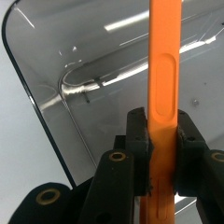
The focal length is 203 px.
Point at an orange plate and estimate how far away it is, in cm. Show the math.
Position in the image: (164, 70)
Edges: (147, 111), (177, 112)
Apparent size = √((177 − 147)² + (112 − 111)²) = 30 px
True size ≈ 1.2 cm
Depth = focal length × true size ÷ apparent size = 203 × 1.2 ÷ 30 = 8.1 cm
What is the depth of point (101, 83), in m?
0.19
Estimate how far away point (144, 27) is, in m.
0.21
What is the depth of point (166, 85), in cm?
8.3
